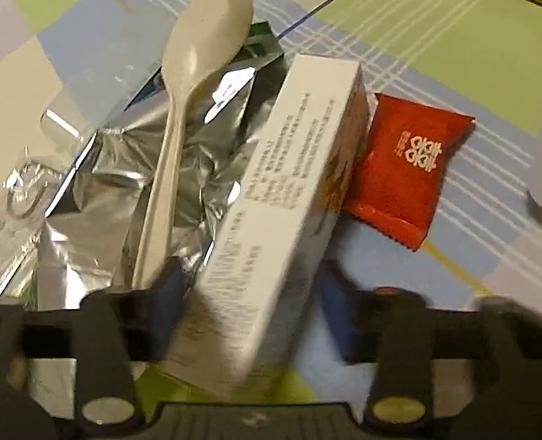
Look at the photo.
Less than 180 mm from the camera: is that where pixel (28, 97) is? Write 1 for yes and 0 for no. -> 0
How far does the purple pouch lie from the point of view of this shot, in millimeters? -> not visible
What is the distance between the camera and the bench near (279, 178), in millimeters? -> not found
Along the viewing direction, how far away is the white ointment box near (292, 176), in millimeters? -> 160 mm
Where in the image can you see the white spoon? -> (193, 70)
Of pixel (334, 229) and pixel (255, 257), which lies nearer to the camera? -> pixel (255, 257)
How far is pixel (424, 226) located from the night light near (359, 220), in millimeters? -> not in the image
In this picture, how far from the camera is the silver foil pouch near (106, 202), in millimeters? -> 178 mm
